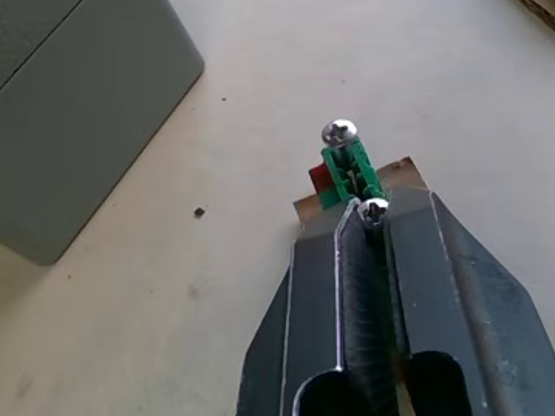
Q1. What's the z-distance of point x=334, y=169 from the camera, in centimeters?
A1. Roughly 11.1 cm.

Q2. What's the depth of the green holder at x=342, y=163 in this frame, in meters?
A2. Roughly 0.110 m.

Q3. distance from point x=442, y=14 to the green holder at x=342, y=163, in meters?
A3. Roughly 0.061 m.

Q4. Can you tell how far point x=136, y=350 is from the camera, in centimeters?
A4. Roughly 13.2 cm.

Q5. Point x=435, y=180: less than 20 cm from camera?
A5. Yes.

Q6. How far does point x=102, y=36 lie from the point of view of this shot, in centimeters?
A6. Roughly 13.5 cm.

